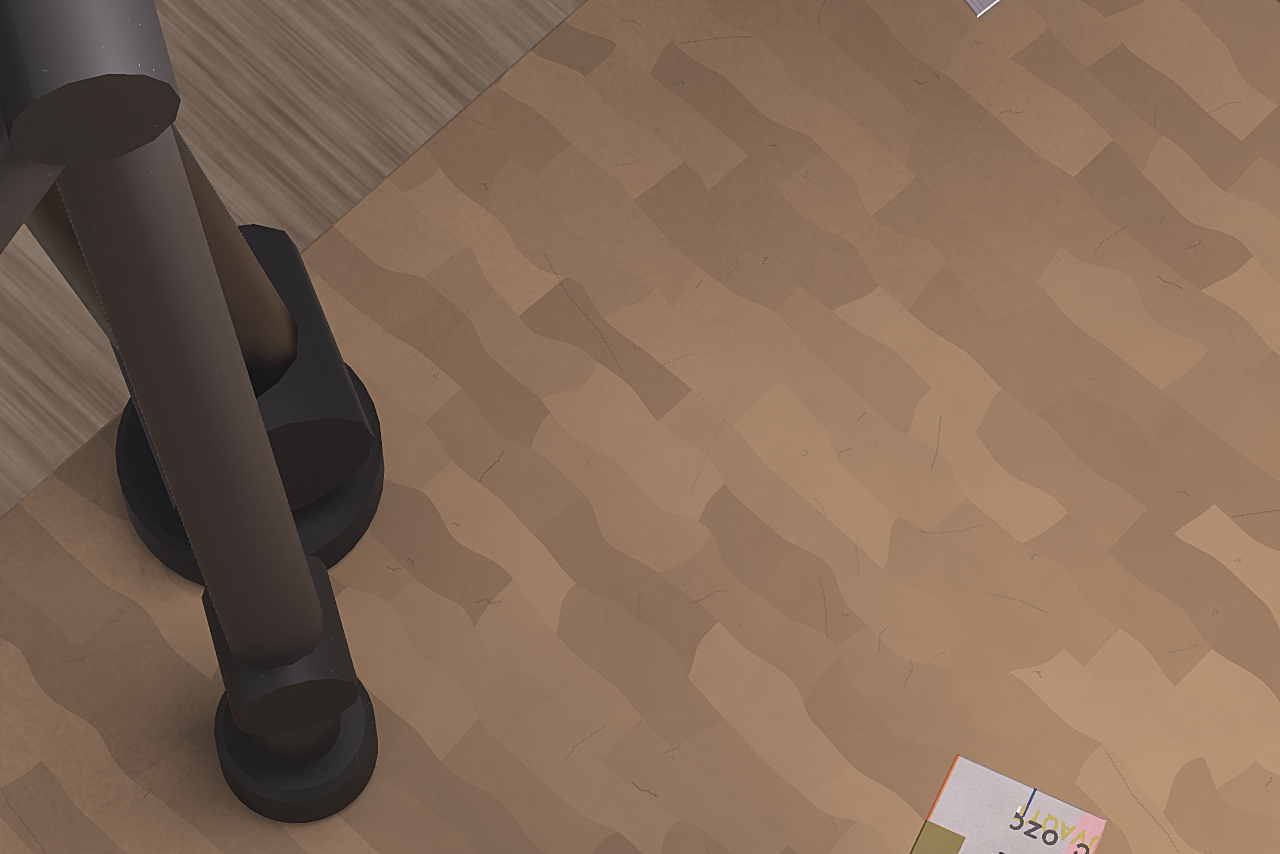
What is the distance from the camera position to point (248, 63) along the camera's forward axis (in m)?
2.837

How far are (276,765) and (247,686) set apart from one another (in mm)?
109

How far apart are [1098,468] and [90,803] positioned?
0.468 metres

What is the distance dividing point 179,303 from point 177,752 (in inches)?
19.27

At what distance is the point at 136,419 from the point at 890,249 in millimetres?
352

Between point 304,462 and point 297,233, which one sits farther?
point 297,233

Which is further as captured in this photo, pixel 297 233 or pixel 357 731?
pixel 297 233

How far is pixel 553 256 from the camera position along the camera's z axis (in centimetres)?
202.8

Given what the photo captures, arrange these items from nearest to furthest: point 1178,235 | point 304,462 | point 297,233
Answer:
point 304,462
point 1178,235
point 297,233

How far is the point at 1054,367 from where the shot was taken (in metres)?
2.007

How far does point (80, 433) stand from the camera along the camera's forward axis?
8.953 feet

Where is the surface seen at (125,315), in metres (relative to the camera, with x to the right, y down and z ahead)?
(-0.170, -0.037, 1.479)

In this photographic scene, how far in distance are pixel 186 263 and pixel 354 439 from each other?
1.368 feet

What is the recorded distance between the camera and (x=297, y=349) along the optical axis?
1852mm

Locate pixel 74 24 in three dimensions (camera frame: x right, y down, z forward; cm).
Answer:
(-16.7, -11.9, 131.6)

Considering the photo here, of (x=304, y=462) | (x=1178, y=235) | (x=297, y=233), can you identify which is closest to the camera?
(x=304, y=462)

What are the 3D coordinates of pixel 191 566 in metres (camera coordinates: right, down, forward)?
(-0.195, 0.061, 1.939)

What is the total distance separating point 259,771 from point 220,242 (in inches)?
10.50

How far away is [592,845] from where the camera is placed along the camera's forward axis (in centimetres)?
191.1

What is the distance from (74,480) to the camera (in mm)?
1980

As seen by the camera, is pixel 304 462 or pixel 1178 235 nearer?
pixel 304 462

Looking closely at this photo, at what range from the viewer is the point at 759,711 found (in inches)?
76.28

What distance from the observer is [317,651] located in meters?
1.789
